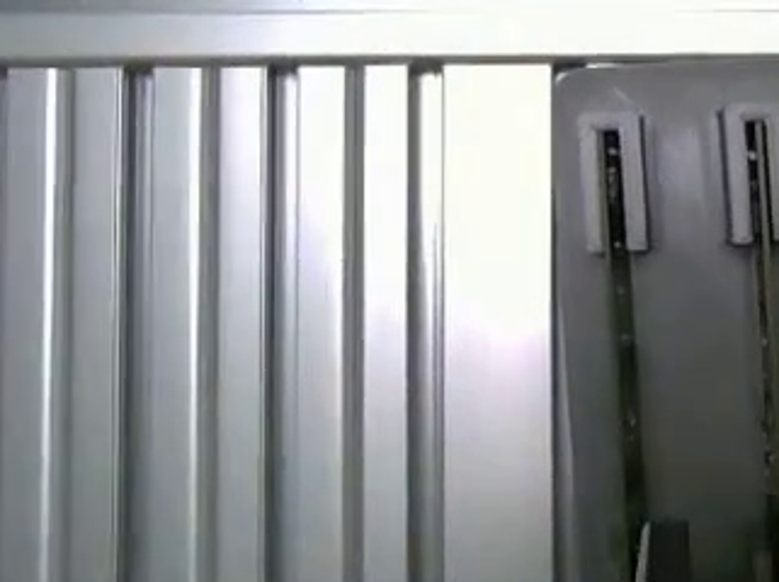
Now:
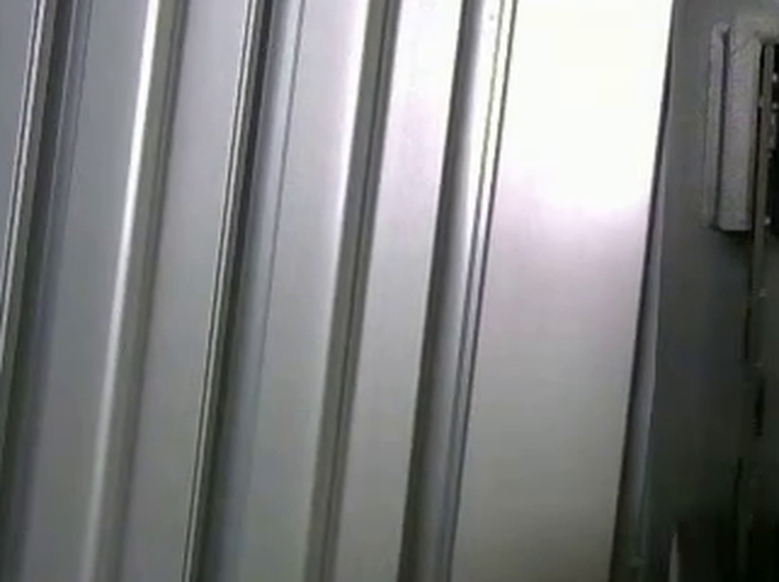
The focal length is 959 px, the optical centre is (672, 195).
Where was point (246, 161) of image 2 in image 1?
[271, 244]
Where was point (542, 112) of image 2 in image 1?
[470, 187]
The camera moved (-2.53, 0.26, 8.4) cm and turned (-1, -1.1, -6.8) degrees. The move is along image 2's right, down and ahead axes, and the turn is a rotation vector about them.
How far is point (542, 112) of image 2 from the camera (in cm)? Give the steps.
In image 1: (470, 187)
Lens distortion: small
With the camera's turn undone = (470, 187) rotated by (1, 1.1, 6.8) degrees = (492, 148)
Disparity in x = 492 − 542 = -50 px
Pixels from centre = 492 − 672 = -180 px
Depth = (focal length × move right − pixels from centre × move ahead) / disparity = (959 × (-2.53) − (-180) × 8.4) / (-50) = (-2426.27 − (-1512)) / (-50) = -914.27 / (-50) = 18.3 cm
